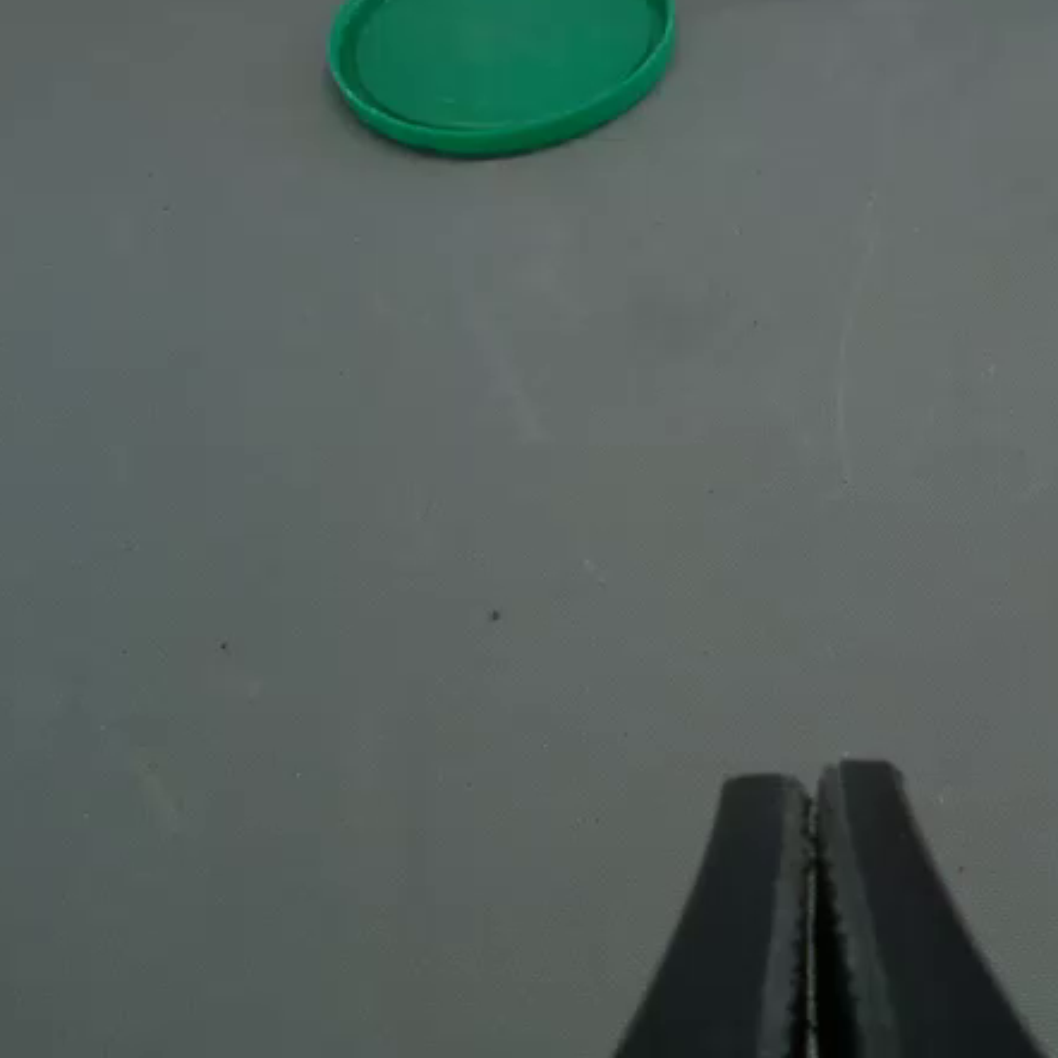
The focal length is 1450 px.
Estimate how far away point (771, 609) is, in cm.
26.8
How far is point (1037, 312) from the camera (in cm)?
31.0
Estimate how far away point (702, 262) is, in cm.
32.5
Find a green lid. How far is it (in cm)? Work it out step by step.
Location: (494, 41)
Opposite edges: (334, 74), (670, 7)
Span in pixels = √((670 - 334)² + (74 - 7)²) = 343 px
Physical span ≈ 8.6 cm
Distance = focal length × physical span / span in pixels = 1450 × 8.6 / 343 = 36.4 cm
